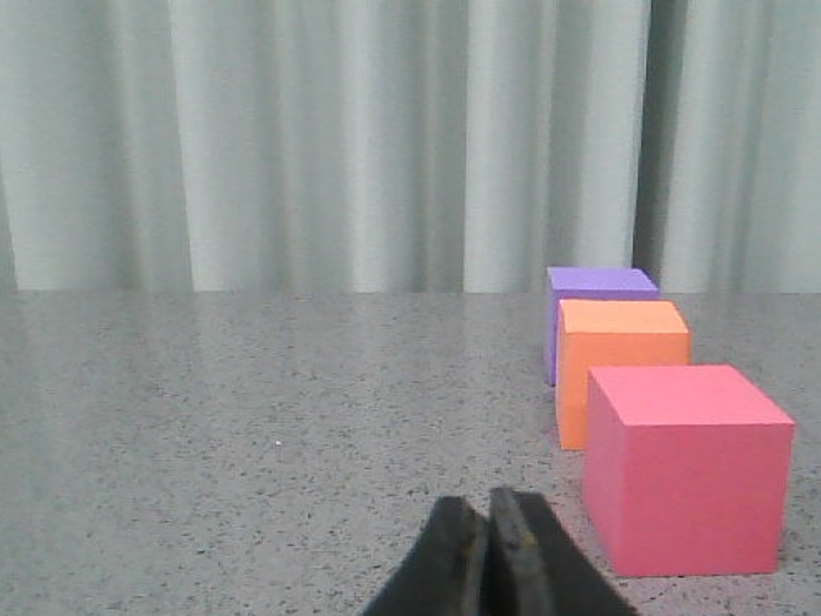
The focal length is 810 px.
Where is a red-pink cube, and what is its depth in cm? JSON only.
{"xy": [690, 445], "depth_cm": 28.5}
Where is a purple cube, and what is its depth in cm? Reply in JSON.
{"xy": [568, 282], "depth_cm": 48.9}
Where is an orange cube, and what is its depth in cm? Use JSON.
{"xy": [602, 332], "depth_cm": 38.6}
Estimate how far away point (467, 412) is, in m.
0.450
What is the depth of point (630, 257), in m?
0.724
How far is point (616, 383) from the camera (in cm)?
31.9
